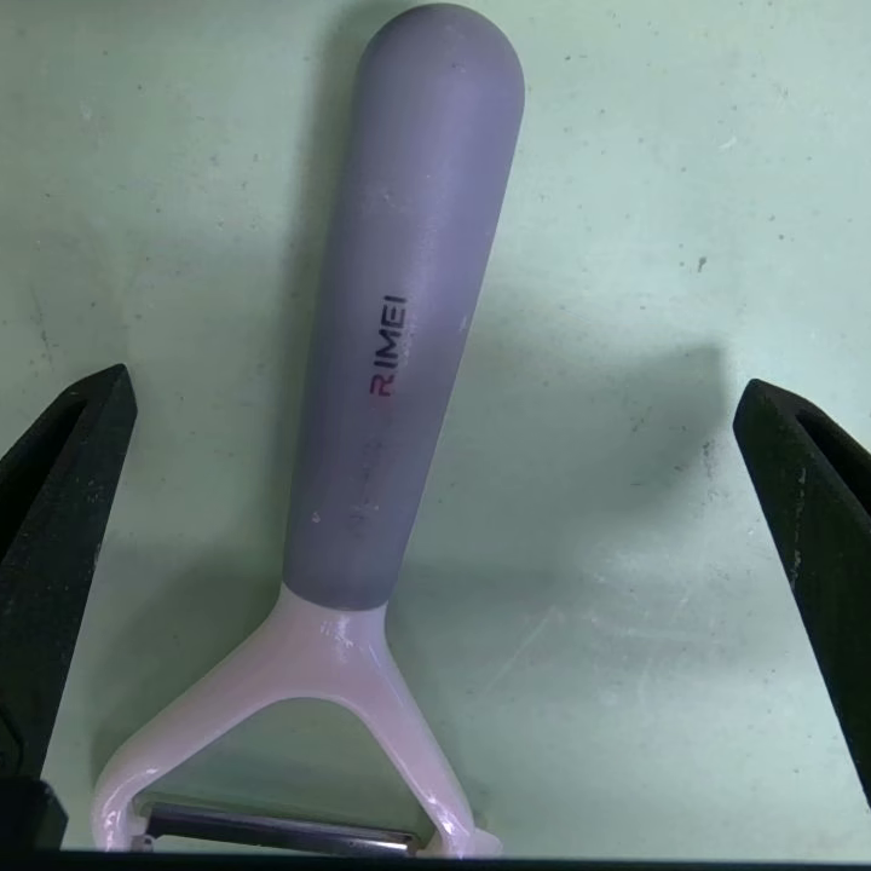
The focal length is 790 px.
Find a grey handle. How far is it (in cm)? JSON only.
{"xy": [437, 88], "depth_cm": 9.1}
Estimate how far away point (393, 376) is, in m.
0.099
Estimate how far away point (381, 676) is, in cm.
11.8
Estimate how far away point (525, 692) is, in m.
0.130
